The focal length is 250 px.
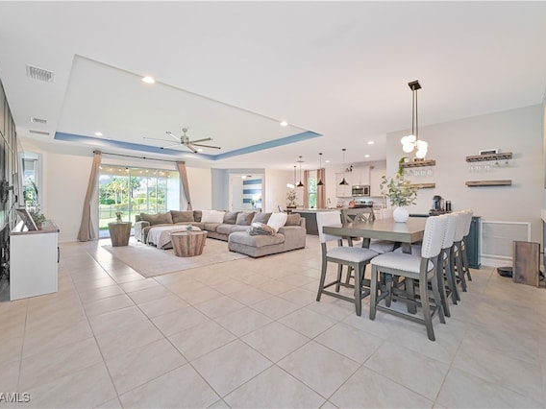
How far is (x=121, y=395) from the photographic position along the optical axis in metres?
1.50

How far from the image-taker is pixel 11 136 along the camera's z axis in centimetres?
444

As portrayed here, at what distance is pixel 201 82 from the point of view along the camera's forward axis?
3.22 m

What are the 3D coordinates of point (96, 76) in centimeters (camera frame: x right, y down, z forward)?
(-234, -170, 335)

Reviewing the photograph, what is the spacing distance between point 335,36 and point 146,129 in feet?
16.4

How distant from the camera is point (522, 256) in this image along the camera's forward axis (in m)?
3.54

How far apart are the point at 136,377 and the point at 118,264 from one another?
3.53 m

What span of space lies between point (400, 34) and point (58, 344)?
155 inches

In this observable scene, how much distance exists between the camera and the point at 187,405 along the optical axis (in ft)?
4.69

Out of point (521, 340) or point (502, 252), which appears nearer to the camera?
point (521, 340)

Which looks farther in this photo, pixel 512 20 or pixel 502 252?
pixel 502 252

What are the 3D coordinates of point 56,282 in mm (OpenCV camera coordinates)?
(-2728, 983, 3169)

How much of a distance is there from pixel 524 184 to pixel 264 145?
564 centimetres

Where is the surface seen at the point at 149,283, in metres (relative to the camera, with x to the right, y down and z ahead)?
(-1.73, 1.11, 3.54)

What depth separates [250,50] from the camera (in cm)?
256

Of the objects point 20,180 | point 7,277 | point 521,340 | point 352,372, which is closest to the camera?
point 352,372

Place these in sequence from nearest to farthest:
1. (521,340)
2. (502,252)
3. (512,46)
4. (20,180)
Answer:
(521,340), (512,46), (502,252), (20,180)

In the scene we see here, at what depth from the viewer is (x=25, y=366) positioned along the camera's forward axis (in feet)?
5.76

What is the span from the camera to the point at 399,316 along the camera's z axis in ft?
7.70

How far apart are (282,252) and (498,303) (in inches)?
142

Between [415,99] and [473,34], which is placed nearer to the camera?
[473,34]

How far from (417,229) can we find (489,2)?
1.89 m

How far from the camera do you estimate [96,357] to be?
186cm
